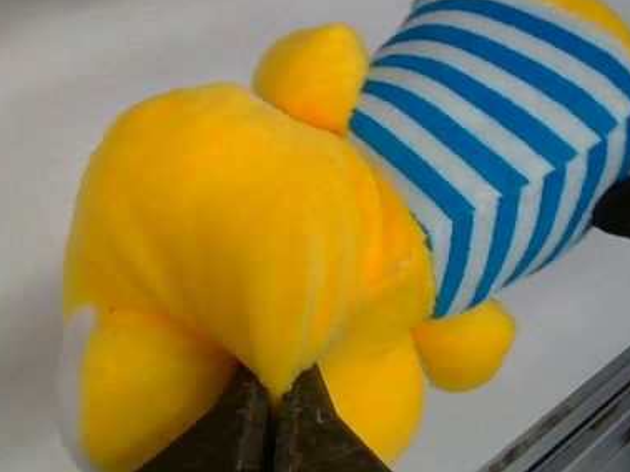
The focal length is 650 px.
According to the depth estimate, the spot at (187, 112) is 0.142 m from the camera.
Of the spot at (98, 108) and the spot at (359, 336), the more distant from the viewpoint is the spot at (98, 108).
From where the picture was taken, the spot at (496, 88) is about 0.157 m away.
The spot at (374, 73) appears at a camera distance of 0.169 m.
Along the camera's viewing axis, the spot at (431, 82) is 0.161 m out.
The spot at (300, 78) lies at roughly 0.166 m from the camera.
